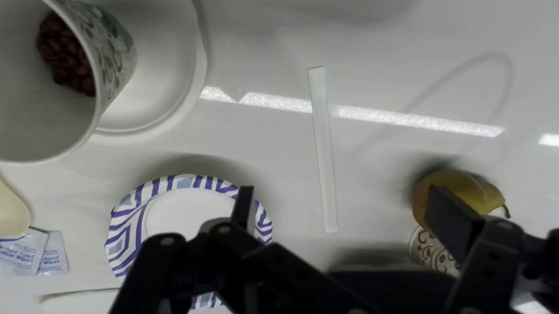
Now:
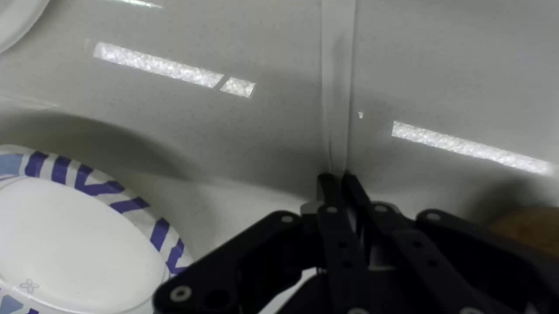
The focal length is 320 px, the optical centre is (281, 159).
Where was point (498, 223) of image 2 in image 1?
[424, 181]
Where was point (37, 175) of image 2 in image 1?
[198, 186]
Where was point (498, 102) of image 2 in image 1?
[415, 119]
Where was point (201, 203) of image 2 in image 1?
[265, 191]
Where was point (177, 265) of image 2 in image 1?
[263, 223]
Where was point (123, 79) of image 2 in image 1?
[223, 132]
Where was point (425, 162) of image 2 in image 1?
[383, 153]
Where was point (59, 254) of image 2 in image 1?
[187, 230]
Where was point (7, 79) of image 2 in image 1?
[164, 140]
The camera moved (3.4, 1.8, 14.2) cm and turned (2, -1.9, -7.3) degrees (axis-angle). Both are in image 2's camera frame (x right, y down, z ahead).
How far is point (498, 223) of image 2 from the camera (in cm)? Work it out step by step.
In image 1: (424, 181)
Lens distortion: small
With the camera's turn undone = (424, 181) rotated by (-2, 1.9, 7.3) degrees = (433, 212)
Parallax in x = 433 − 498 = -65 px
Pixels from centre = 433 − 281 = 152 px
Depth = (focal length × move right − pixels from centre × move ahead) / parallax = (320 × 3.4 − 152 × 14.2) / (-65) = (1088 − 2158.4) / (-65) = -1070.4 / (-65) = 16.5 cm
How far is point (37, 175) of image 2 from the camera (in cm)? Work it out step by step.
In image 1: (198, 186)
Lens distortion: small
With the camera's turn undone = (198, 186) rotated by (-2, 1.9, 7.3) degrees = (206, 187)
Parallax in x = 206 − 37 = 169 px
Pixels from centre = 206 − 281 = -75 px
Depth = (focal length × move right − pixels from centre × move ahead) / parallax = (320 × 3.4 − (-75) × 14.2) / 169 = (1088 − (-1065)) / 169 = 2153 / 169 = 12.7 cm
